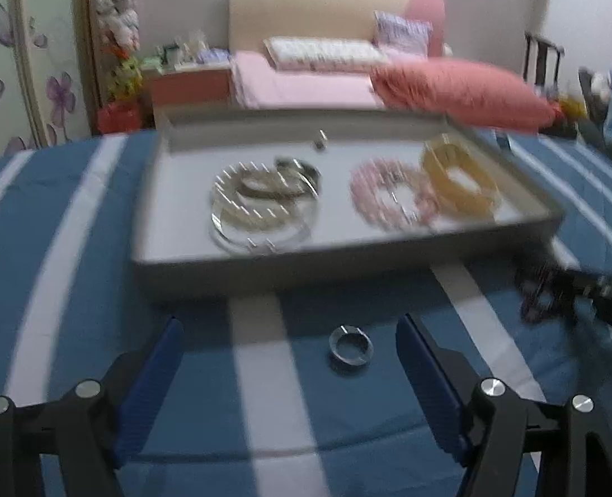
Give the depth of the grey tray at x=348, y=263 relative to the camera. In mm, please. Looks like 190 millimetres.
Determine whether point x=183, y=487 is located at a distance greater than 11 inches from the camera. No
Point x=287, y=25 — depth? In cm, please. About 177.5 centimetres.
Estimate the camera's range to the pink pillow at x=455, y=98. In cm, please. The pink pillow at x=455, y=98 sits about 106.8 centimetres away.
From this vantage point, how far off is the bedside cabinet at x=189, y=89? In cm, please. Around 165.7 centimetres.
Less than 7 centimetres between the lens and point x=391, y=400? No
